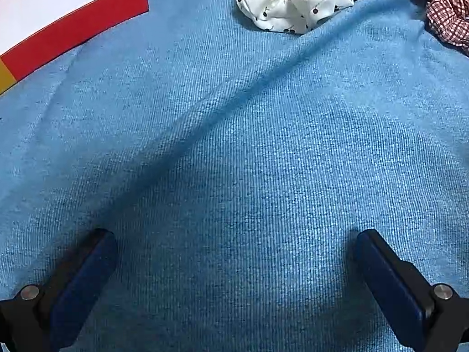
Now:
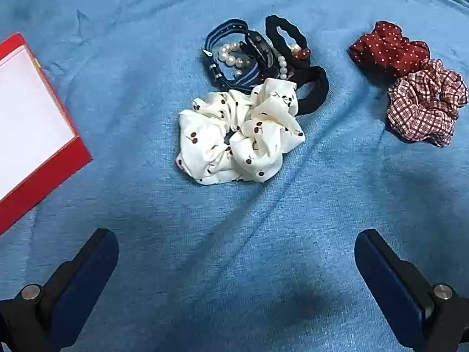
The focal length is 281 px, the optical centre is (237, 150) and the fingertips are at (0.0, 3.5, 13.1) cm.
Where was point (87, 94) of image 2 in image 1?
out of view
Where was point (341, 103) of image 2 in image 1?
out of view
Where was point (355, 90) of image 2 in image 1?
out of view
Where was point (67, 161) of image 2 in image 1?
[127, 4]
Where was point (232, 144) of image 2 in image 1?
out of view
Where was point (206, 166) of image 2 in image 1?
[263, 6]
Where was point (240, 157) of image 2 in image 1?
out of view
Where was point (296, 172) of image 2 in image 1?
[345, 28]
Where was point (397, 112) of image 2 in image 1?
[435, 12]
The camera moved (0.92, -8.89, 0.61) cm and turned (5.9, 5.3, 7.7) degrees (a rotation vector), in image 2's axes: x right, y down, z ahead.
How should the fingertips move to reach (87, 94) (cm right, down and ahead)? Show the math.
Match in image 1: out of view, so can't triangulate
Estimated depth ≈ 23.6 cm
Right of the camera ≈ -14.2 cm
Down from the camera ≈ -5.3 cm
Offset = (right, down, depth) − fingertips = (-14.2, -5.3, 23.6) − (0.0, 3.5, 13.1) = (-14.2, -8.8, 10.5) cm
Would closing now pinch that exact spot? no
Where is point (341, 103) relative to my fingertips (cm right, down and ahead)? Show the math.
Match in image 1: out of view, so can't triangulate
Estimated depth ≈ 21.1 cm
Right of the camera ≈ 8.2 cm
Down from the camera ≈ -3.7 cm
Offset = (right, down, depth) − fingertips = (8.2, -3.7, 21.1) − (0.0, 3.5, 13.1) = (8.2, -7.2, 8.0) cm
Would closing now pinch that exact spot? no
